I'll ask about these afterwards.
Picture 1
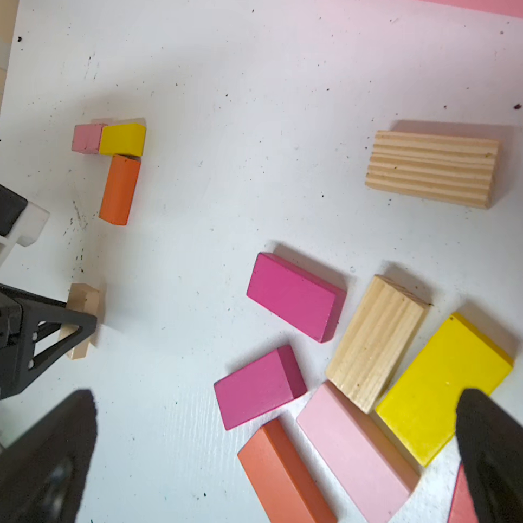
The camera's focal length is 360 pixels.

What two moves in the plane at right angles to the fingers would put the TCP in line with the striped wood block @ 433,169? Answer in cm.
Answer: 8.0 cm to the right and 2.3 cm up
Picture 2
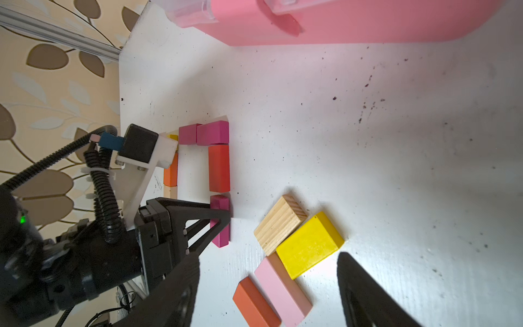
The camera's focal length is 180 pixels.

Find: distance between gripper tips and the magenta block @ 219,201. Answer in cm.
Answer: 15.9 cm
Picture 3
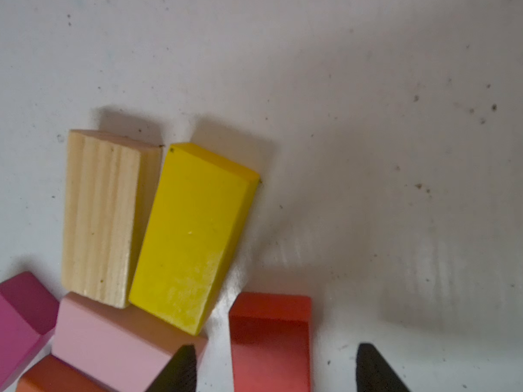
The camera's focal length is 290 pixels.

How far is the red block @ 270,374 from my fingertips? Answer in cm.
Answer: 2.2 cm
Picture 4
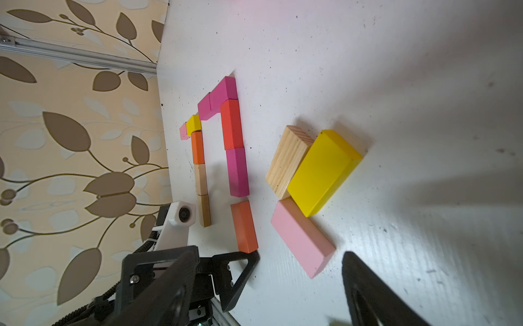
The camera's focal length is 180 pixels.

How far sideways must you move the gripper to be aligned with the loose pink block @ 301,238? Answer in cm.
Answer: 3.0 cm to the right
